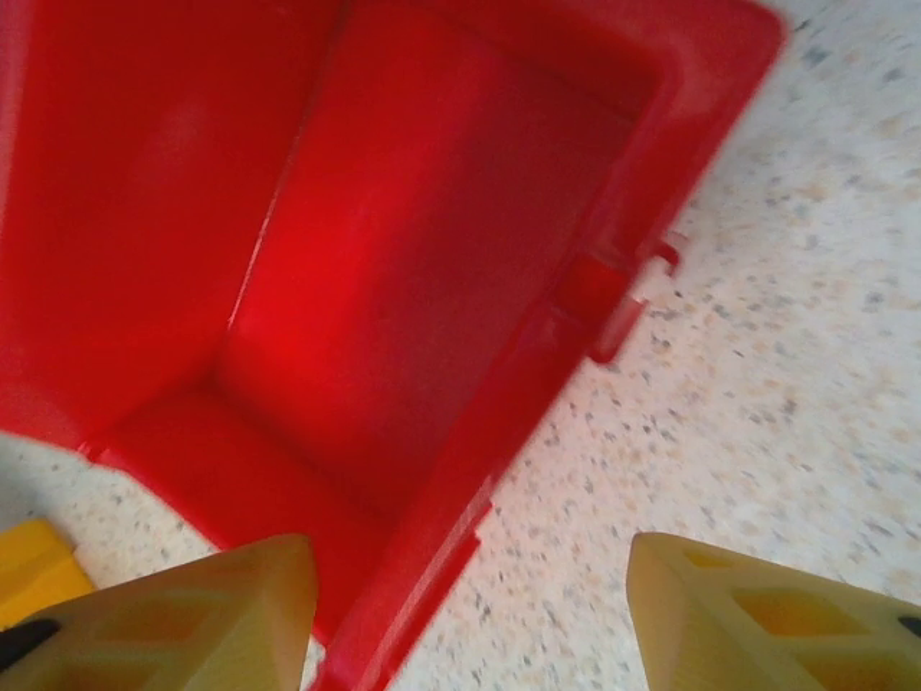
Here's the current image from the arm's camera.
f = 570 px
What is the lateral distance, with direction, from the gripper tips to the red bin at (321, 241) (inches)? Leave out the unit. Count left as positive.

1.8

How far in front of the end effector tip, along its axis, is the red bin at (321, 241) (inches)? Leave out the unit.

4.1

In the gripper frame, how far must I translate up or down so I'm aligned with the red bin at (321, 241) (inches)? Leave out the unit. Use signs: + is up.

1.0

